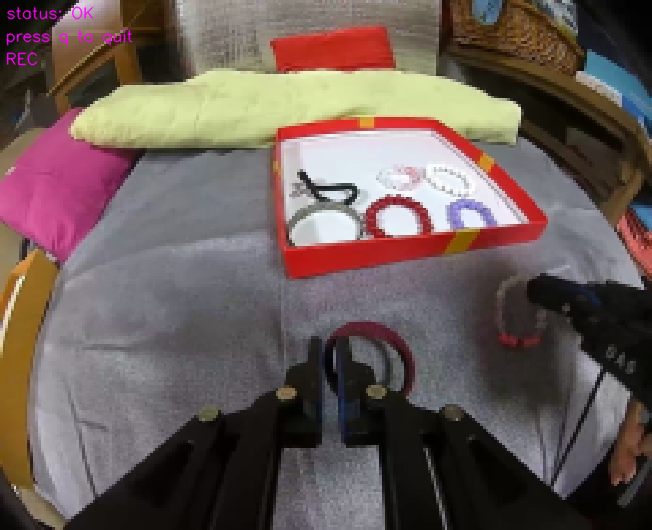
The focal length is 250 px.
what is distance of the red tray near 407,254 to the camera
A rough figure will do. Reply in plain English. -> The estimated depth of the red tray near 407,254 from the camera is 181 mm.
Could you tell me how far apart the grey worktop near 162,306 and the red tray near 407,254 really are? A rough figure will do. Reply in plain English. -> The actual distance between the grey worktop near 162,306 and the red tray near 407,254 is close to 202 mm.
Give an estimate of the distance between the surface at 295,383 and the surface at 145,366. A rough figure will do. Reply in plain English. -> From the surface at 295,383 to the surface at 145,366 it is 137 mm.
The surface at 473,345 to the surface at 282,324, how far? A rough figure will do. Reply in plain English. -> The surface at 473,345 and the surface at 282,324 sit about 131 mm from each other.
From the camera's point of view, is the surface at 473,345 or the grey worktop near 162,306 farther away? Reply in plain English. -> Seen from the camera, of the grey worktop near 162,306 and the surface at 473,345 the further one is the grey worktop near 162,306.
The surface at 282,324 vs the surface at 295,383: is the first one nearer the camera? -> no
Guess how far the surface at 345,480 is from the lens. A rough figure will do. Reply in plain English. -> Along the camera's viewing axis, the surface at 345,480 is 104 mm out.
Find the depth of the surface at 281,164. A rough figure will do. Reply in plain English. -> The surface at 281,164 appears at a camera distance of 286 mm.
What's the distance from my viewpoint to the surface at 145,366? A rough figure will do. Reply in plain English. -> The surface at 145,366 appears at a camera distance of 143 mm.
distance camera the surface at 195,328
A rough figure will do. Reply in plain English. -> Along the camera's viewing axis, the surface at 195,328 is 163 mm out.
